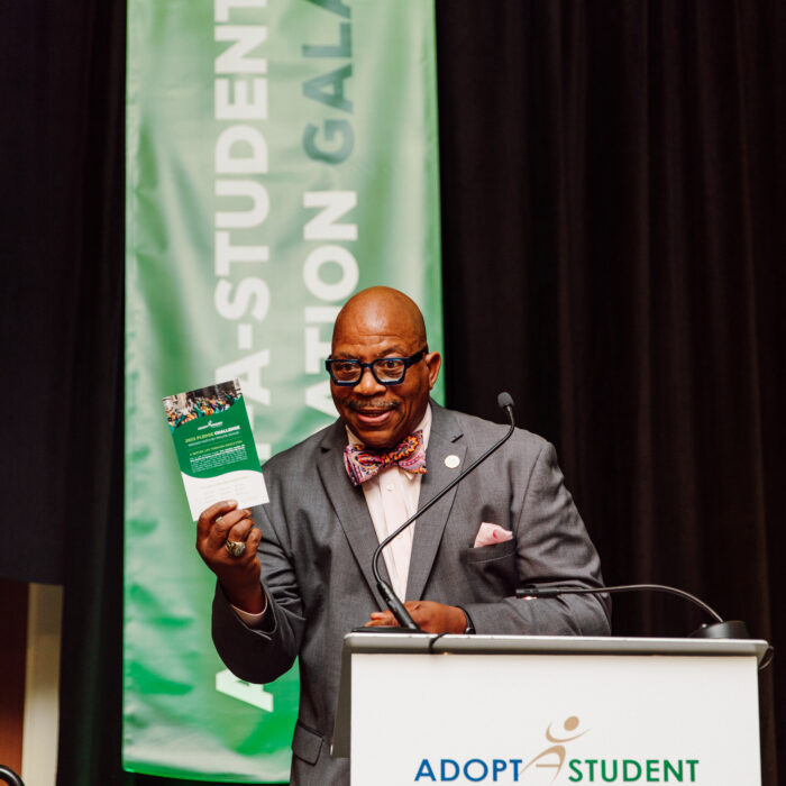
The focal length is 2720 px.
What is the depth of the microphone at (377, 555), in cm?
396.6
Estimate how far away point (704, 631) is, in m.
3.915
